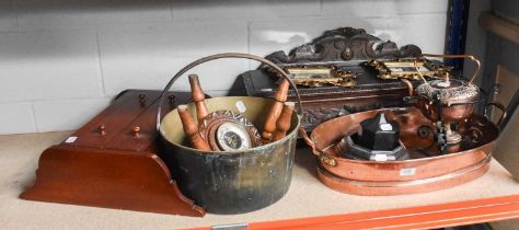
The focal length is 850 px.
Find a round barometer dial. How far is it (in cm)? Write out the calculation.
Pixel: (229, 131)
Opposite edges: (200, 125), (261, 139)
Size in the image = sqrt((261 - 200)^2 + (139 - 125)^2) = 63 px
Real size: about 14.4 cm
Distance = focal length * real size / size in the image = 850 * 14.4 / 63 = 194.3 cm
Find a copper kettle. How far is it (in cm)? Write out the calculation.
Pixel: (446, 94)
Opposite edges: (408, 99), (479, 90)
Size in the image = sqrt((479 - 408)^2 + (99 - 90)^2) = 72 px
Real size: about 16.8 cm
Distance = focal length * real size / size in the image = 850 * 16.8 / 72 = 198.3 cm
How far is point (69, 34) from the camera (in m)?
2.353
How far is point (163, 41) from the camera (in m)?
2.390
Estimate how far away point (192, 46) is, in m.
2.401
